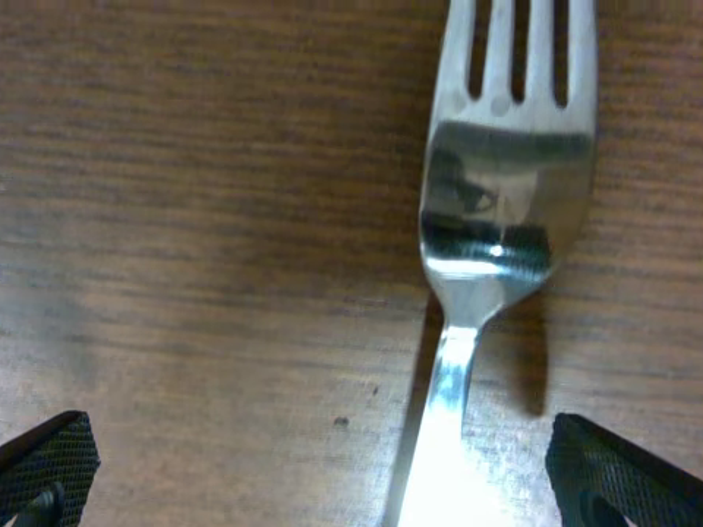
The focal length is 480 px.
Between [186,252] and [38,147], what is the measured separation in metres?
0.036

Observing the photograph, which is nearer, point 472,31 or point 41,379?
point 472,31

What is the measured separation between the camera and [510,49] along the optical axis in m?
0.083

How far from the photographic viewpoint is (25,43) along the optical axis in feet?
0.277

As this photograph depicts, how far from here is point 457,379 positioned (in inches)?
3.87

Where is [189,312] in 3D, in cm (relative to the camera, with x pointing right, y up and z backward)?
(-3.5, -1.0, -9.9)

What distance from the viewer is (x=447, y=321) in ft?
0.302

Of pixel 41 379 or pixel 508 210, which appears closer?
pixel 508 210

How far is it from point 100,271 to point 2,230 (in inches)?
0.88

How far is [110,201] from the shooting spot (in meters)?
0.093

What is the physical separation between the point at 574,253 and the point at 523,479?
53 millimetres

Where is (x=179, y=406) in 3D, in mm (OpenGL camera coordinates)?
(-39, -33, -106)

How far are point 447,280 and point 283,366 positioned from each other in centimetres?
4.1

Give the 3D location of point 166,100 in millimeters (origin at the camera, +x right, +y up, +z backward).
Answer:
(-35, 31, -88)

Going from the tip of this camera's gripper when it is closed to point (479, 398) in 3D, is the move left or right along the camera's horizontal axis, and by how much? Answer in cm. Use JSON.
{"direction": "right", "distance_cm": 3.5}

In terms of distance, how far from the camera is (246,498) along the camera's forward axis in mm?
113

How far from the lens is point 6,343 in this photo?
0.332 feet

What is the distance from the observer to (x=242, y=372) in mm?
103

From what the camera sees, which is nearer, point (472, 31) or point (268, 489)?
point (472, 31)

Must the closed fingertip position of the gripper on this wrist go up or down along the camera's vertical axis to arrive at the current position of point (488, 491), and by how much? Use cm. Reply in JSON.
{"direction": "down", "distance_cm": 1.8}

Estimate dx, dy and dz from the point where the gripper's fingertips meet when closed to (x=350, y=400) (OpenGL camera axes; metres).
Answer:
(0.007, 0.004, -0.011)

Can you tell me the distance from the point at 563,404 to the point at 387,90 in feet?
0.248

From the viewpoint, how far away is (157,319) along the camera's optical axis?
10.0 cm

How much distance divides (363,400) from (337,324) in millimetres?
19

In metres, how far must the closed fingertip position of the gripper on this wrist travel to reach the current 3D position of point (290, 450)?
0.018
